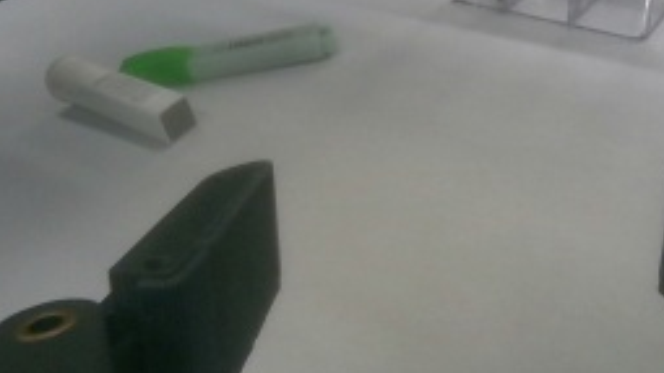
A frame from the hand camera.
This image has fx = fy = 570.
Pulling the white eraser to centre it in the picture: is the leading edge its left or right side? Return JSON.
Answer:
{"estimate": "right"}
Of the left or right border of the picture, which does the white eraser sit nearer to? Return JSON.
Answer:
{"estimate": "left"}
